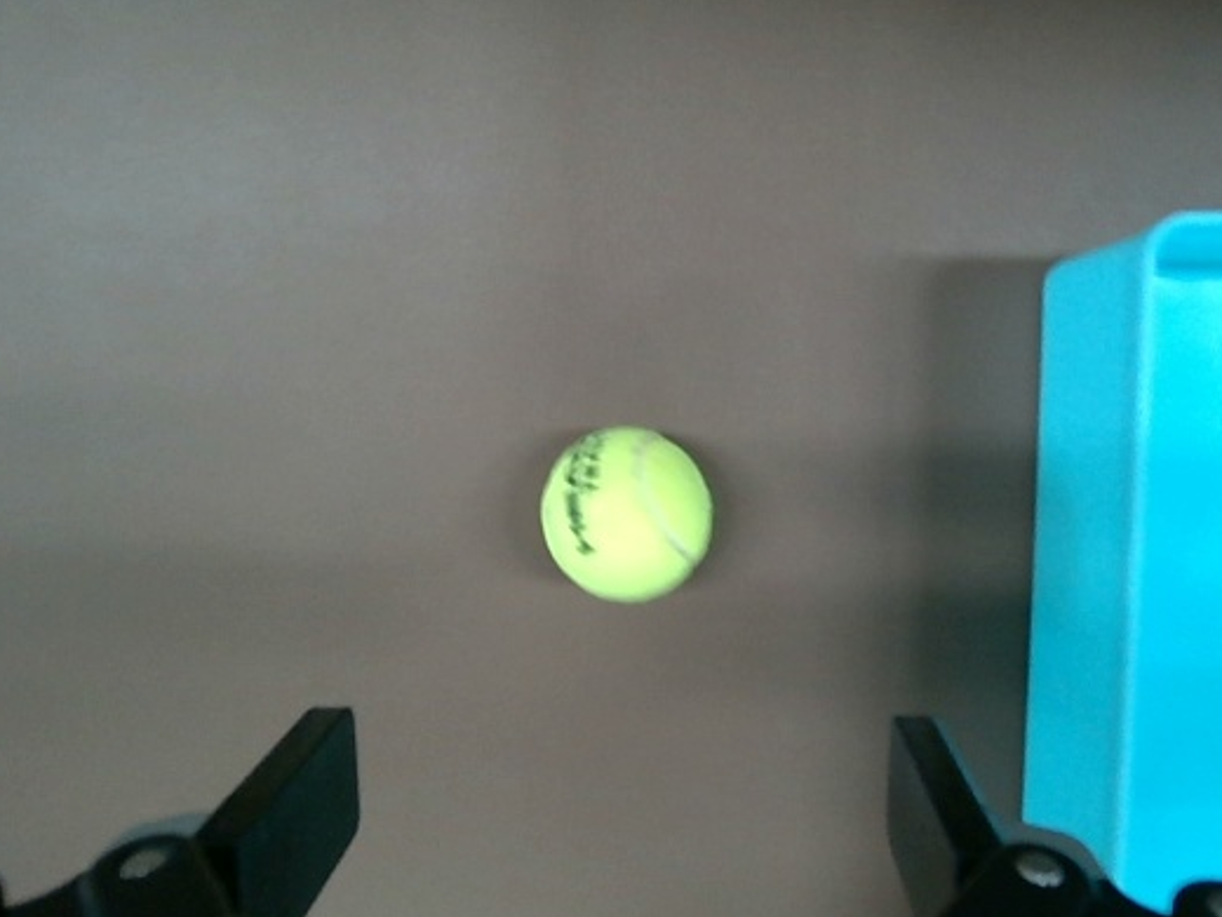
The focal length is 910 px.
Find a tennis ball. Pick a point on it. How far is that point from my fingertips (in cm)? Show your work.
Where the fingertips would meet: at (629, 734), depth ≈ 16.4 cm
Tennis ball: at (623, 494), depth ≈ 34.0 cm
Ahead = object depth - fingertip depth = 34.0 - 16.4 = 17.6 cm
Right of the fingertips ≈ -1.4 cm
Down from the fingertips ≈ -2.6 cm
Straight-line distance = sqrt(ahead^2 + right^2 + down^2) = sqrt(17.6^2 + (-1.4)^2 + (-2.6)^2) = 17.8 cm
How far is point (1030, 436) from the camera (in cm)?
41.5
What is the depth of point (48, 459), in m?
0.395
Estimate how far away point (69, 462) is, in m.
0.395
